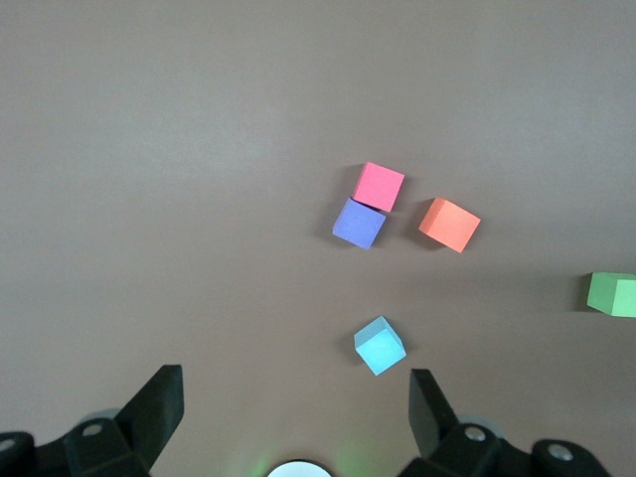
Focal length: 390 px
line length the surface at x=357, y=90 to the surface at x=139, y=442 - 59 cm.
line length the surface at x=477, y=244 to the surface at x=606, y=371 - 33 cm.
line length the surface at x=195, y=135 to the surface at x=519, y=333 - 65 cm.
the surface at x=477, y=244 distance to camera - 65 cm.
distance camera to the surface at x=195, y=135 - 63 cm.
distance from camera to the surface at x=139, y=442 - 12 cm.
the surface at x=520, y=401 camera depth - 69 cm.
